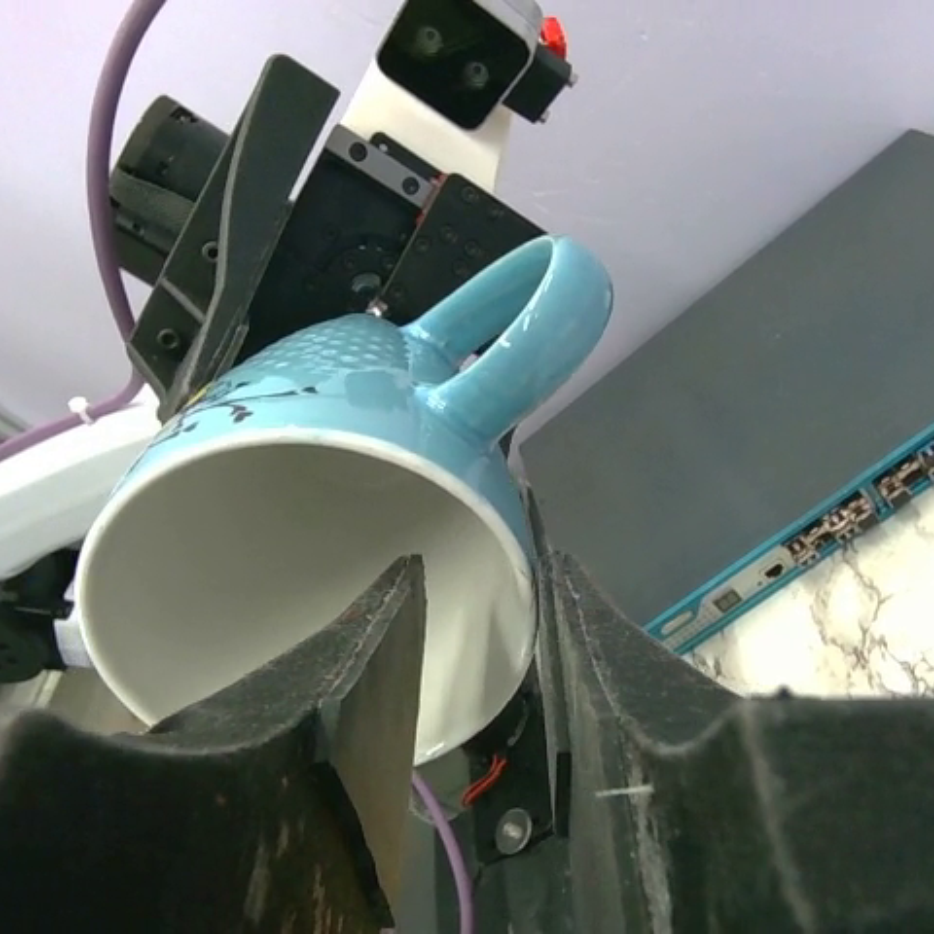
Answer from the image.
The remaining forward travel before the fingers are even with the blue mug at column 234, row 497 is 21 millimetres.
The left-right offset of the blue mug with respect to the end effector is 55 millimetres to the left.
